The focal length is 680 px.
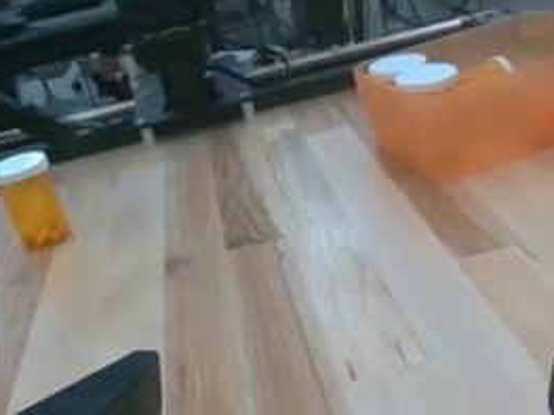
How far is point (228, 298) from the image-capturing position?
1.366ft

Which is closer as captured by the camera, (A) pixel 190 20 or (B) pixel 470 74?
(B) pixel 470 74

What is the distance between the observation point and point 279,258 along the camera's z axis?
0.449m

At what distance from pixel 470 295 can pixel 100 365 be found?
0.211 metres

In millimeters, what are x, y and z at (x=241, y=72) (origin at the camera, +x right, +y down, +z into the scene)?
(-39, -147, 761)

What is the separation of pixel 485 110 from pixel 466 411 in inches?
10.17

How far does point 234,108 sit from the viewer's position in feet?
2.349

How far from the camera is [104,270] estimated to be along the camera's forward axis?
0.483 m

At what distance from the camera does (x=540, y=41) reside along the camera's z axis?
0.586 m

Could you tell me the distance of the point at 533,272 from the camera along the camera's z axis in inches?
14.59

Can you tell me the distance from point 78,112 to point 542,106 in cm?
49.3

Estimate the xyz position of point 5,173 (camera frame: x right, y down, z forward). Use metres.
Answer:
(-0.202, -0.024, 0.511)

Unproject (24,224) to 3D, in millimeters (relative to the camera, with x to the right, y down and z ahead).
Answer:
(-195, 14, 529)

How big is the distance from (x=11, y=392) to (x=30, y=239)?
7.35 inches

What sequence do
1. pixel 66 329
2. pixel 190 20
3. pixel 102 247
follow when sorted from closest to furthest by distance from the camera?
pixel 66 329
pixel 102 247
pixel 190 20

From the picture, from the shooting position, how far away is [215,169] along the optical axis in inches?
24.17

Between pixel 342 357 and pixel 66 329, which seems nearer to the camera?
pixel 342 357

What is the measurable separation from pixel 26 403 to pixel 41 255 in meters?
0.184

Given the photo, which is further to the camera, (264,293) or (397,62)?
(397,62)

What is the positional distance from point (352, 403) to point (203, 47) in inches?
19.11

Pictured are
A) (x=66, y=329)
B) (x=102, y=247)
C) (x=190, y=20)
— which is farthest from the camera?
(x=190, y=20)

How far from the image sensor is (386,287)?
38.9 cm

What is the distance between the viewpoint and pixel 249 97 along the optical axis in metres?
0.710
